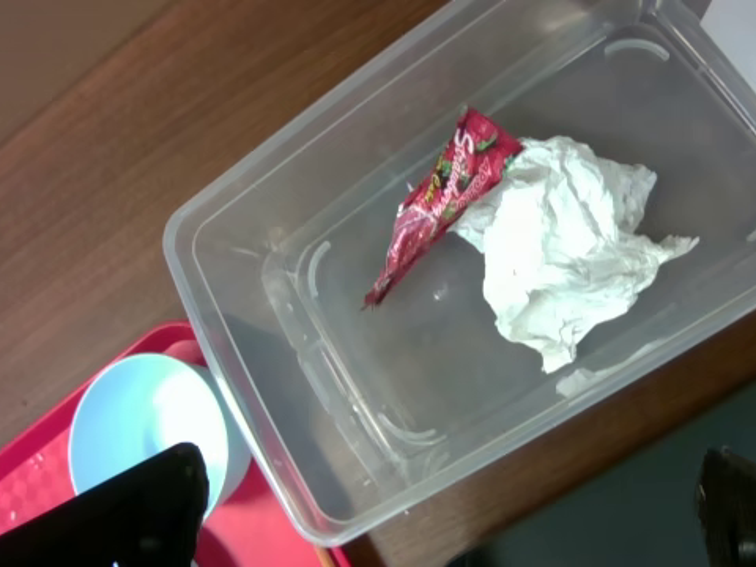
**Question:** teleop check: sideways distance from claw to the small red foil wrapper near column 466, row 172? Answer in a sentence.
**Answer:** Laterally, the small red foil wrapper near column 466, row 172 lies away from the gripper tips by 8 millimetres right.

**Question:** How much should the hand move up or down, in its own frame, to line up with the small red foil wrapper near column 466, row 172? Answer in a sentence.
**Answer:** In the wrist view, the vertical jog that puts the tool tip in line with the small red foil wrapper near column 466, row 172 is 5 millimetres up.

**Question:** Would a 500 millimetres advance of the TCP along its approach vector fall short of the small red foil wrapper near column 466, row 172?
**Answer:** no

